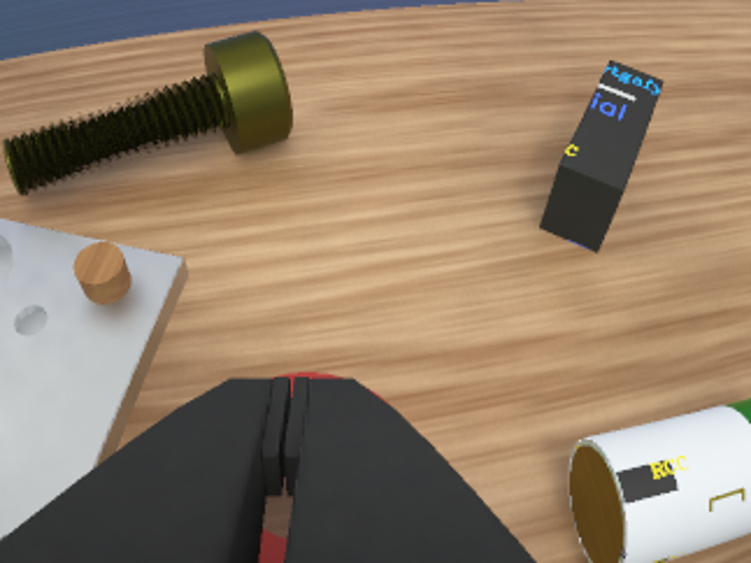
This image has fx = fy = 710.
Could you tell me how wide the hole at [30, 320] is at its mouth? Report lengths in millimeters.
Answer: 10 millimetres.
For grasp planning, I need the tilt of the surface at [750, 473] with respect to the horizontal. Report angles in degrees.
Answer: 20°.
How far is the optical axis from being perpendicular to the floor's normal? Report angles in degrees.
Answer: 55°.
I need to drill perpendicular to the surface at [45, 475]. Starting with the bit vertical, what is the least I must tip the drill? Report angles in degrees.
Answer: 0°.
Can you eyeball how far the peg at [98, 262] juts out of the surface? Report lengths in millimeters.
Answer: 10 millimetres.
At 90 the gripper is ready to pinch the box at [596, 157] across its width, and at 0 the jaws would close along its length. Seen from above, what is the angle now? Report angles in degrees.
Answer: 60°.
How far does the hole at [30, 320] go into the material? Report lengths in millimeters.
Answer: 3 millimetres.
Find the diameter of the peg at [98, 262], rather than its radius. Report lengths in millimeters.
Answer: 14 millimetres.
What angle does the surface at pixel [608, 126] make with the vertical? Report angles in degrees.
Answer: 90°.
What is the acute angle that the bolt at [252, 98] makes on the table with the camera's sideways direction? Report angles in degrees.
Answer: 26°.
